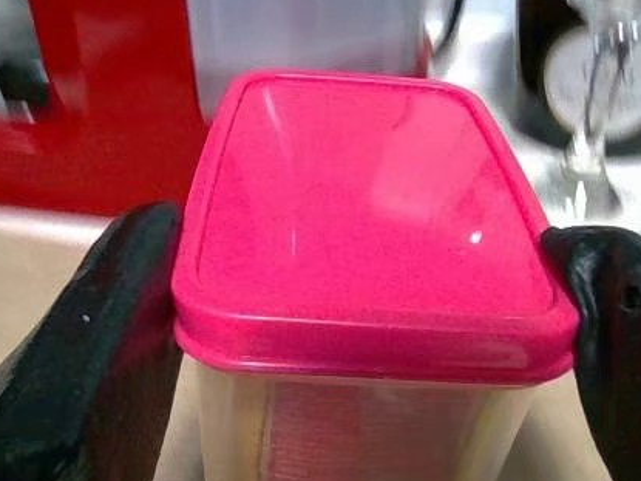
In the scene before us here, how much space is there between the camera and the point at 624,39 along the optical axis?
0.717 ft

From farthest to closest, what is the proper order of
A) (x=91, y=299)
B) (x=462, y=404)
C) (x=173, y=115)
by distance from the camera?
(x=173, y=115) > (x=462, y=404) > (x=91, y=299)

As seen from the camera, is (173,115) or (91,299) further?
(173,115)

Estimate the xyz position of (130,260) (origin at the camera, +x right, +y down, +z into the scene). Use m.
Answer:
(-0.024, 0.002, 0.079)

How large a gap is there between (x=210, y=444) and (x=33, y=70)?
0.647ft

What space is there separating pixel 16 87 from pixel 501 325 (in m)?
0.23

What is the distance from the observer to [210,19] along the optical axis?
0.20 metres

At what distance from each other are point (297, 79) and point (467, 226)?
67 mm

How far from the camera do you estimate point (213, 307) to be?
0.08m

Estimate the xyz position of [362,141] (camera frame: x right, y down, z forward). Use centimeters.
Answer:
(0.8, -2.0, 12.8)

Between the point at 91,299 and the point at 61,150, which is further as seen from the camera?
the point at 61,150

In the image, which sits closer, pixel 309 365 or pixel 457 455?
pixel 309 365

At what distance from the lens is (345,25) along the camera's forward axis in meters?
0.21

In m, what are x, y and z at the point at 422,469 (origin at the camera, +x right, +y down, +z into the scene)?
(0.017, 0.038, 0.107)

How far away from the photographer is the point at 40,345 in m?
0.06

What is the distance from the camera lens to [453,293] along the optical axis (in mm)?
88

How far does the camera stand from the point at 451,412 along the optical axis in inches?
3.64

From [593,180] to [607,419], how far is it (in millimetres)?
186

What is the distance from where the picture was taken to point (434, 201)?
111 millimetres

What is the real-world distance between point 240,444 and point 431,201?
52 mm

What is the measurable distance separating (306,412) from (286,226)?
0.093ft

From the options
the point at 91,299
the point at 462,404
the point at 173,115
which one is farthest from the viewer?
the point at 173,115

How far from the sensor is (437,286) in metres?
0.09
